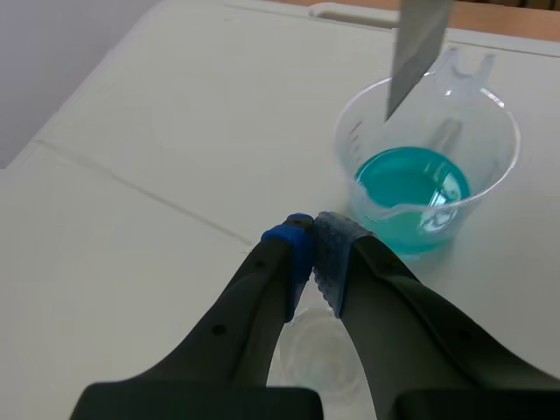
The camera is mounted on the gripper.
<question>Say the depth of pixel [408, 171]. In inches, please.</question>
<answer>10.0in.</answer>
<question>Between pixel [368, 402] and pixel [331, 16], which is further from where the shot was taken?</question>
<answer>Pixel [331, 16].</answer>
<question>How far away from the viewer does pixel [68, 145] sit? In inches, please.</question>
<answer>14.9in.</answer>
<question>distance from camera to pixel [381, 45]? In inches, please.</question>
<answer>13.4in.</answer>
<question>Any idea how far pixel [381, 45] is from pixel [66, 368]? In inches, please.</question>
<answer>15.8in.</answer>
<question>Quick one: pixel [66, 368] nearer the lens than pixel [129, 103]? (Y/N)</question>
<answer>Y.</answer>
